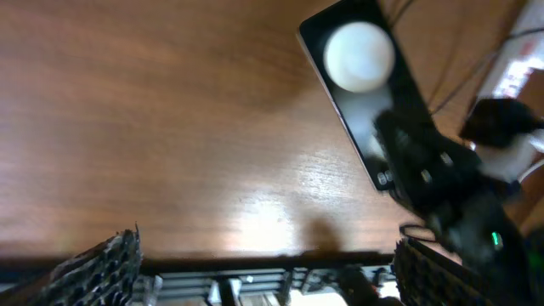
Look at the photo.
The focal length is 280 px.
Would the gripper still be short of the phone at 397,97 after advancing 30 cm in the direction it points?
No.
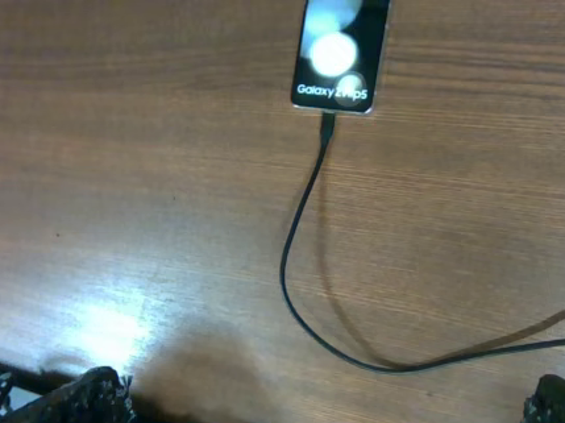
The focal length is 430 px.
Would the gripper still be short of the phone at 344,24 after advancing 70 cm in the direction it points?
No.
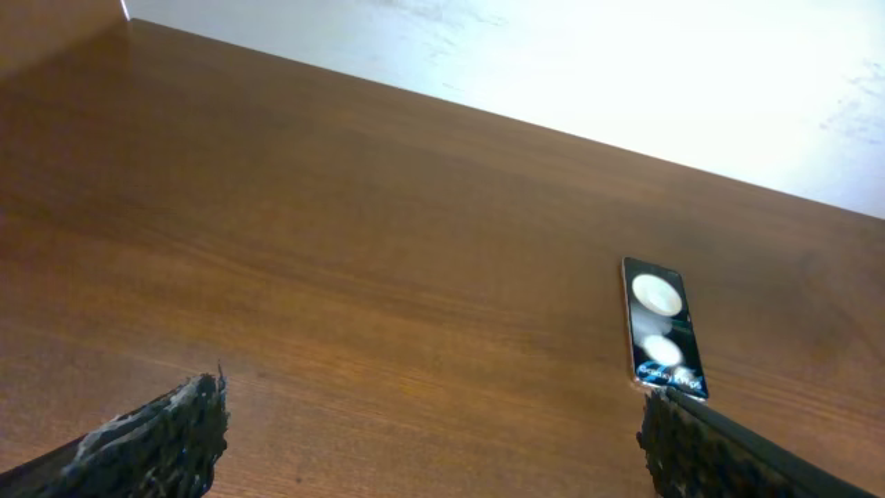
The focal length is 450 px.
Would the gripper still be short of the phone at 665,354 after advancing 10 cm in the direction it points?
Yes.
